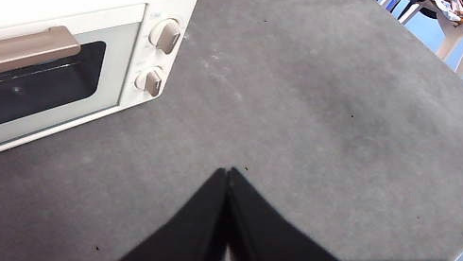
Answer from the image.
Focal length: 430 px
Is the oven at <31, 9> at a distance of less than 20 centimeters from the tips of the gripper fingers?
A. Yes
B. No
B. No
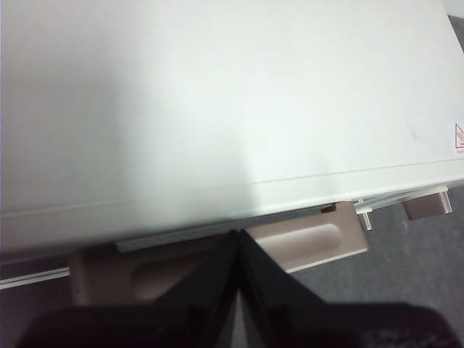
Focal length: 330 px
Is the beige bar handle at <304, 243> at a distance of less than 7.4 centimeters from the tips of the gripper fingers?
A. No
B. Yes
B. Yes
